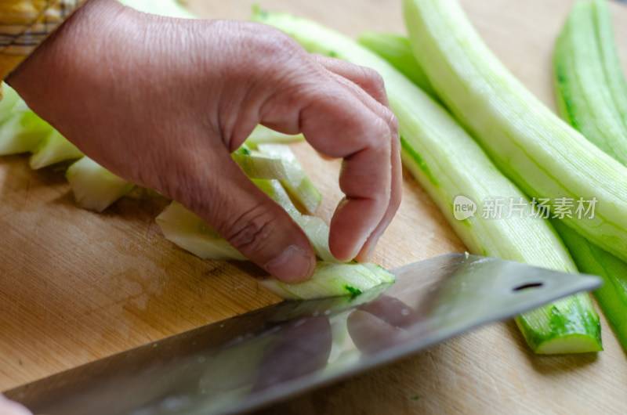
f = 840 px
Relative to the camera, the zucchini near column 469, row 185 sits at a depth of 43.0 cm.
